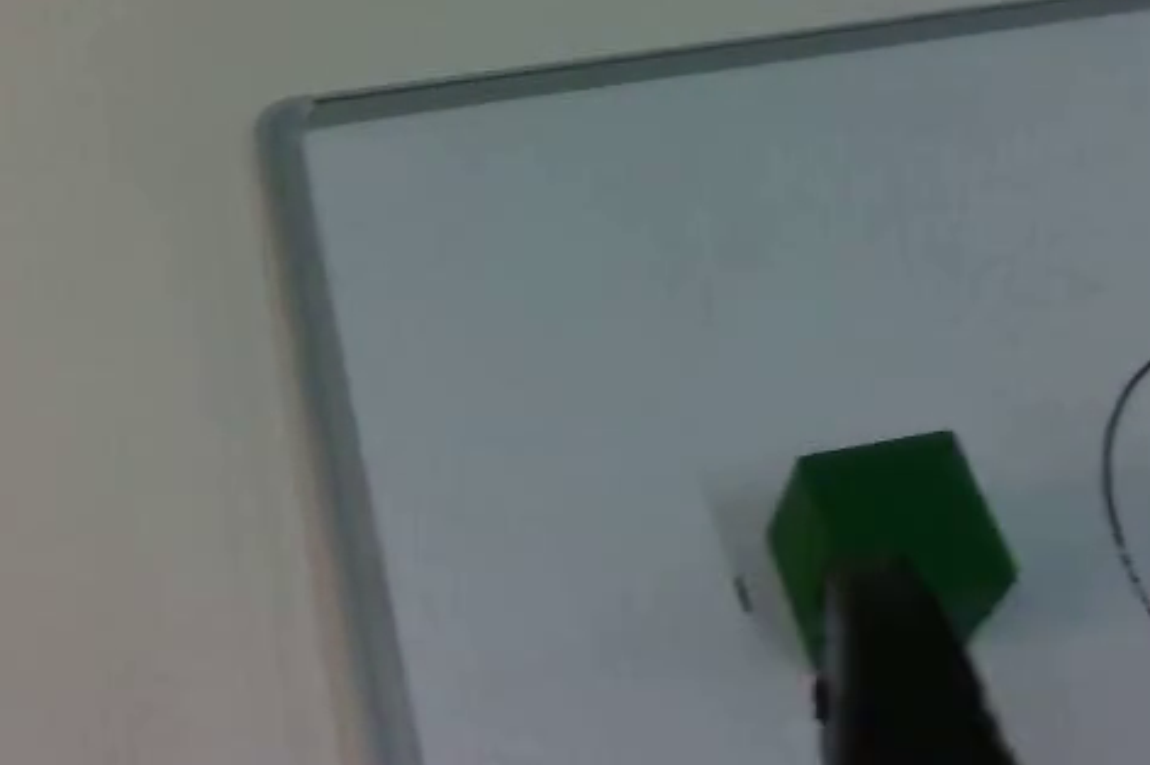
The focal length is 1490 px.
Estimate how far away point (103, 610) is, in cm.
44.4
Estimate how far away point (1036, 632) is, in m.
0.463
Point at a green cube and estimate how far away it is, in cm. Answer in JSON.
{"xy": [892, 539], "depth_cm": 41.8}
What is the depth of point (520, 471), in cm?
48.4
